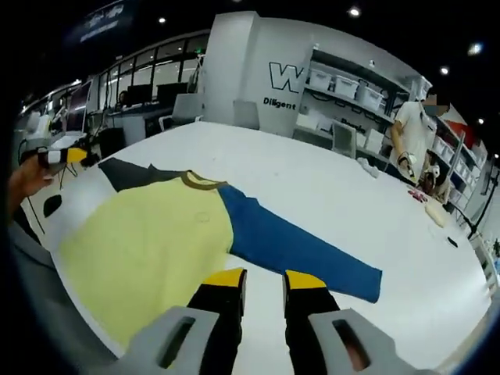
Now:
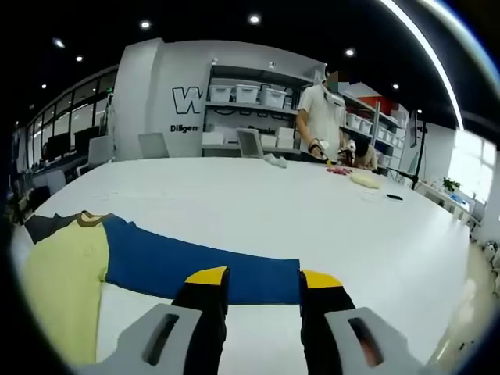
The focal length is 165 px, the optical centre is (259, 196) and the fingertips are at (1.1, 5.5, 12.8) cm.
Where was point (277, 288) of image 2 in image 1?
[362, 288]
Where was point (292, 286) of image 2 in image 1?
[373, 289]
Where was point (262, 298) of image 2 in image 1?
[350, 292]
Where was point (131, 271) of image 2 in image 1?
[258, 247]
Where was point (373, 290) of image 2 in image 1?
[406, 322]
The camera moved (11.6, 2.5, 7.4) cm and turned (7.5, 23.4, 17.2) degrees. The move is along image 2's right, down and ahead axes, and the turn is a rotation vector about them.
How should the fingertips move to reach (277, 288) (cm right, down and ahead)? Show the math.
Same point in image 1: (362, 288)
Lens distortion: too large to triangulate
Depth by eye ≈ 20.2 cm
Right of the camera ≈ 2.5 cm
Down from the camera ≈ 12.8 cm
Offset = (right, down, depth) - fingertips = (2.5, 12.8, 20.2) - (1.1, 5.5, 12.8) = (1.4, 7.3, 7.4) cm
Would closing now pinch that exact spot? no
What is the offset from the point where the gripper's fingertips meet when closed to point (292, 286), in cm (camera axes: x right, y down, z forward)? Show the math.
Same point in image 1: (373, 289)
Lens distortion: too large to triangulate
Depth by eye ≈ 20.6 cm
Right of the camera ≈ 4.6 cm
Down from the camera ≈ 12.8 cm
Offset = (right, down, depth) - fingertips = (4.6, 12.8, 20.6) - (1.1, 5.5, 12.8) = (3.5, 7.3, 7.8) cm
Would closing now pinch that exact spot? no
